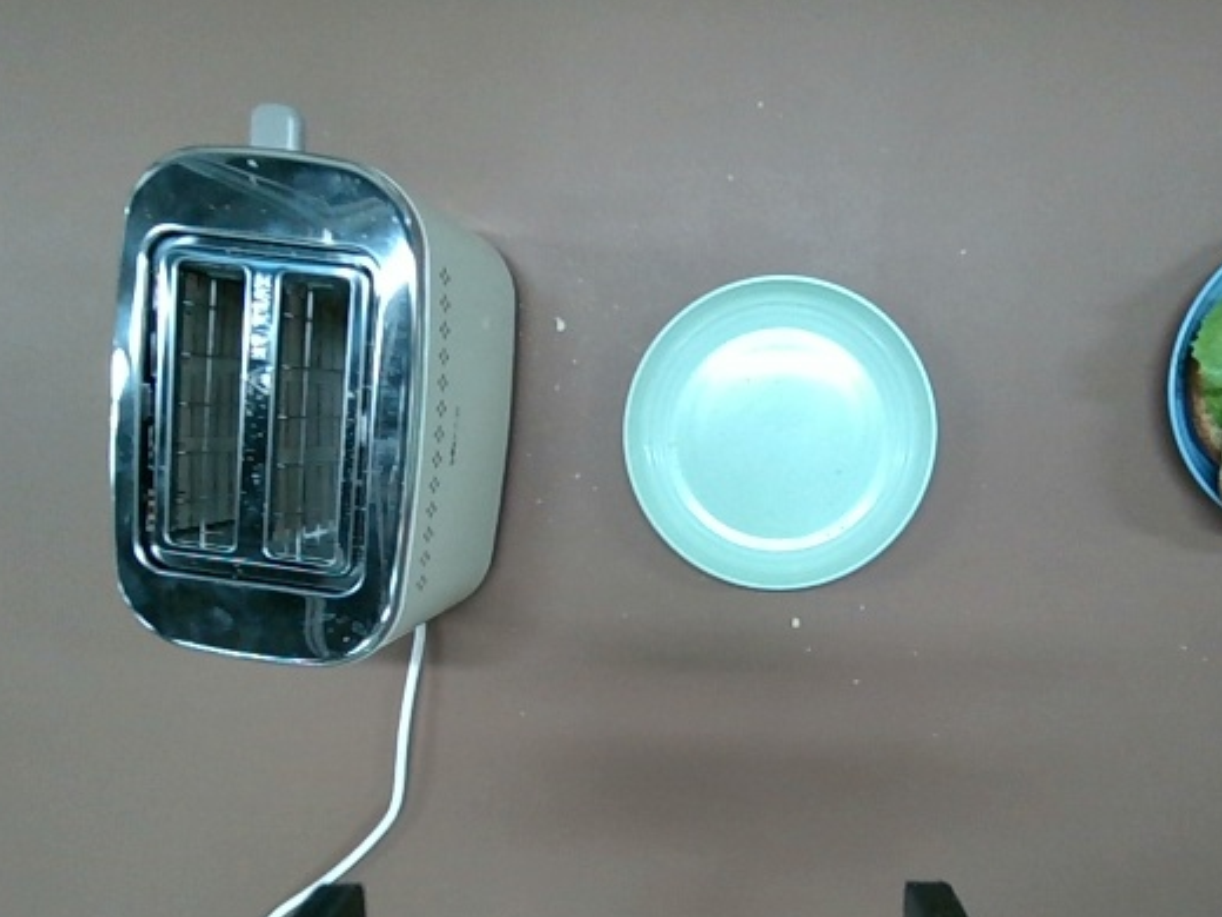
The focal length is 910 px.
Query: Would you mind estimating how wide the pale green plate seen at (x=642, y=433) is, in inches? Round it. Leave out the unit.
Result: 8
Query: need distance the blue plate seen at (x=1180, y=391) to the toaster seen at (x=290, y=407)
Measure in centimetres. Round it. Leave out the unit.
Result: 52
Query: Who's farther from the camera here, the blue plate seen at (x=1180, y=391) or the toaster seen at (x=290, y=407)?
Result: blue plate
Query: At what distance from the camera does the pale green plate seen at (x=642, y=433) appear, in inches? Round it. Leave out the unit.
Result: 23
